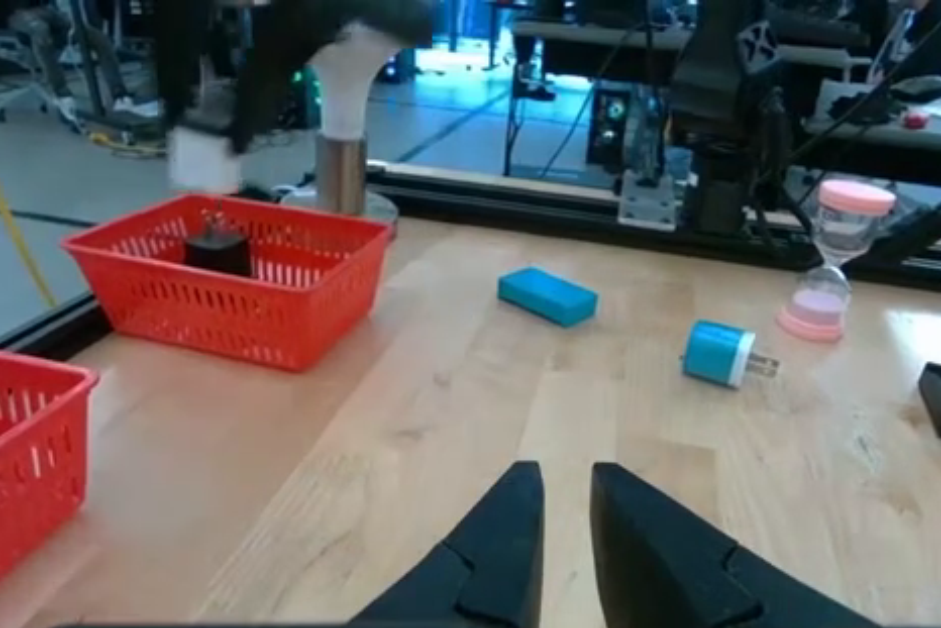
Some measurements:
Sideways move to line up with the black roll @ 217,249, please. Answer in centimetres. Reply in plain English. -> Centering the tool tip on the black roll @ 217,249 calls for a sideways translation of 18.4 centimetres left.
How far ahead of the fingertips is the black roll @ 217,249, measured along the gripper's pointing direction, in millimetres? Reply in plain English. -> The forward offset of the black roll @ 217,249 from the gripper's fingertips along the gripper's axis is 300 millimetres.
